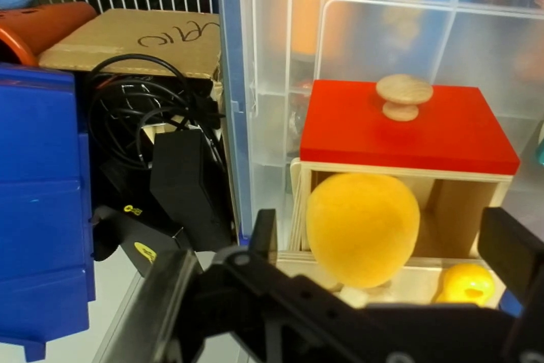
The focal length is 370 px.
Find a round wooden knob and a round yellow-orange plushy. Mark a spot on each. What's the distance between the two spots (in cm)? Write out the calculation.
Round wooden knob: at (405, 90), depth ≈ 21.2 cm
Round yellow-orange plushy: at (362, 204), depth ≈ 20.2 cm
Gap across the image ≈ 6.9 cm
Depth gap = 21.2 - 20.2 = 1.0 cm
Straight-line distance = sqrt(gap across the image^2 + depth gap^2) = sqrt(6.9^2 + 1.0^2) = 7.0 cm
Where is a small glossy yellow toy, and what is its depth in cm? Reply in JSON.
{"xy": [468, 281], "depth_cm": 21.4}
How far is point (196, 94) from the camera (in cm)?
44.0
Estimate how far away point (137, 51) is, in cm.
48.0
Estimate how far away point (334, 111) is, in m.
0.23
